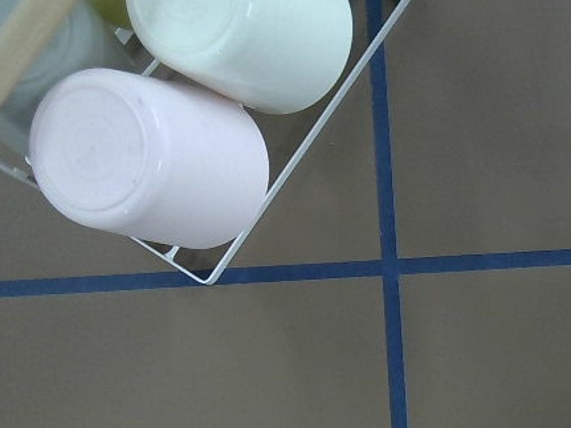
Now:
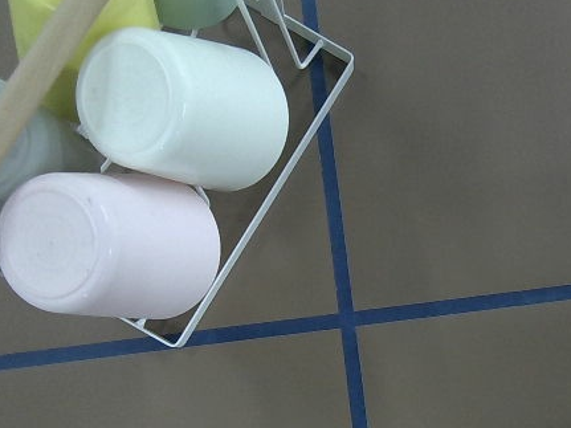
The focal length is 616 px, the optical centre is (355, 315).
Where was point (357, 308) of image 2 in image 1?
[400, 255]
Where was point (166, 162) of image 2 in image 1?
[221, 68]
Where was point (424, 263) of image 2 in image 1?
[476, 211]
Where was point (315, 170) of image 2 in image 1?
[366, 103]
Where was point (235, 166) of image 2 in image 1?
[293, 82]
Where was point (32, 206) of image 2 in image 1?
[73, 104]
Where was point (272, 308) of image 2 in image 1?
[310, 249]
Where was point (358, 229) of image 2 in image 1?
[408, 171]
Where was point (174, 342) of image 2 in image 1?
[204, 278]
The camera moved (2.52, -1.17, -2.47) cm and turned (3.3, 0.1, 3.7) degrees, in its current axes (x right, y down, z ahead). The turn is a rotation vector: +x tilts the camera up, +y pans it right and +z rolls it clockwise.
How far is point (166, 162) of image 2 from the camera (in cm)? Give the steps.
Same point in image 1: (221, 68)
Lens distortion: small
Corrected for the turn = (221, 68) rotated by (-3.3, -0.1, -3.7) degrees = (208, 117)
Parallax in y = 117 - 162 = -45 px
Pixels from centre = 117 - 315 = -198 px
Depth = (focal length * move down - pixels from centre * move ahead) / parallax = (616 * (-1.17) - (-198) * (-2.47)) / (-45) = (-720.72 - 489.06) / (-45) = -1209.78 / (-45) = 26.9 cm
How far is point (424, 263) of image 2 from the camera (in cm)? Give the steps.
Same point in image 1: (476, 211)
Lens distortion: small
Corrected for the turn = (476, 211) rotated by (-3.3, -0.1, -3.7) degrees = (468, 240)
Parallax in x = 468 - 424 = 44 px
Pixels from centre = 468 - 355 = 113 px
Depth = (focal length * move right - pixels from centre * move ahead) / parallax = (616 * 2.52 - 113 * (-2.47)) / 44 = (1552.32 - (-279.11)) / 44 = 1831.43 / 44 = 41.6 cm
